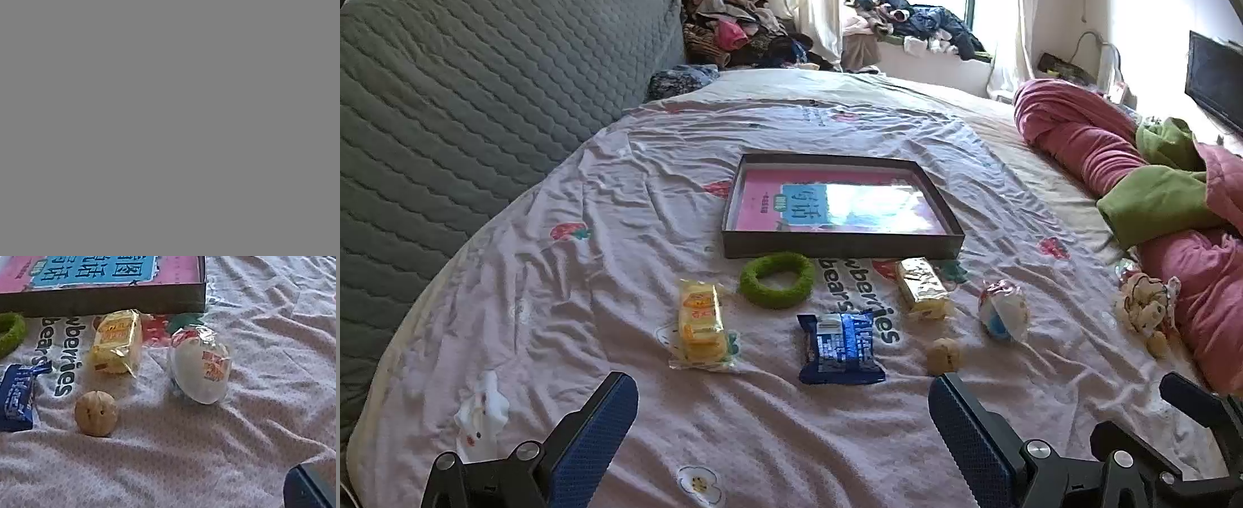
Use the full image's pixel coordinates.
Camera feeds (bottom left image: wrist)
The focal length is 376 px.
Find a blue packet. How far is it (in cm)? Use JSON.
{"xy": [4, 398], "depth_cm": 30.2}
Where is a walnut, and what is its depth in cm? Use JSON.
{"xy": [95, 414], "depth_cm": 27.5}
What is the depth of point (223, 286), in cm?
44.8
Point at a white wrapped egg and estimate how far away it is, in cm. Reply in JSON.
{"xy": [199, 364], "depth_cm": 27.1}
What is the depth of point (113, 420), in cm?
28.0
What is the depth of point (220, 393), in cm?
27.5
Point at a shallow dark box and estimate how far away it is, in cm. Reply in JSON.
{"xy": [86, 303], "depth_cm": 42.2}
